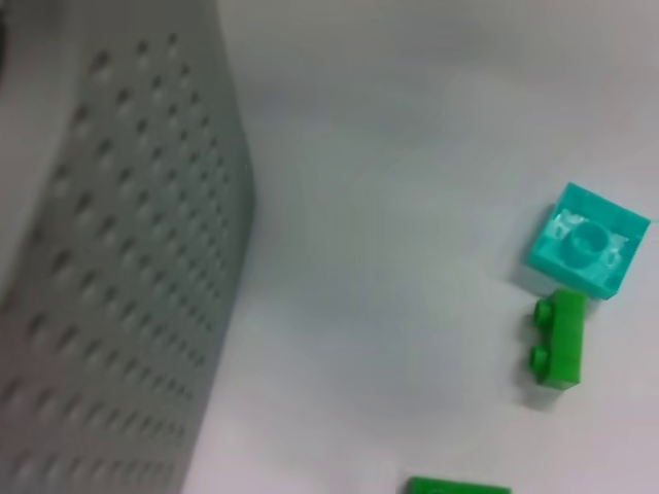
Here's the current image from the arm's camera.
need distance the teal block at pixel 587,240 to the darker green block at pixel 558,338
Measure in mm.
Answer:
41 mm
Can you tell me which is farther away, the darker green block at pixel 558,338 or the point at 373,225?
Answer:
the point at 373,225
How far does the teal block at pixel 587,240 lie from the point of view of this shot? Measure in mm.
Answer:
226 mm
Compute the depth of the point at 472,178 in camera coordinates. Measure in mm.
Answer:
246 mm
